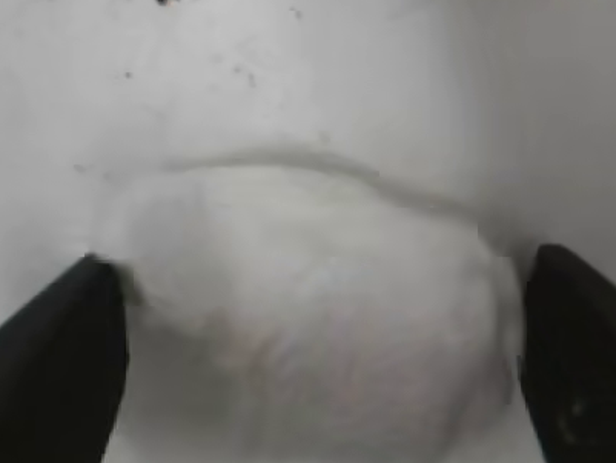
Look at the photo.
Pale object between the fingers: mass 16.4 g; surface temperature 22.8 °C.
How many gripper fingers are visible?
Two
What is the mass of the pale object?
The pale object has a mass of 16.4 g.
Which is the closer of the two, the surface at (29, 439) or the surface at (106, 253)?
The surface at (29, 439).
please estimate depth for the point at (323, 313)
Approx. 11.2 cm.
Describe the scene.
A blurry, pale whitish object sits between two dark gripper fingers that enter from the lower left and lower right. Behind it is a light grey surface with a few small dark specks near the top.
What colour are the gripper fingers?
Black
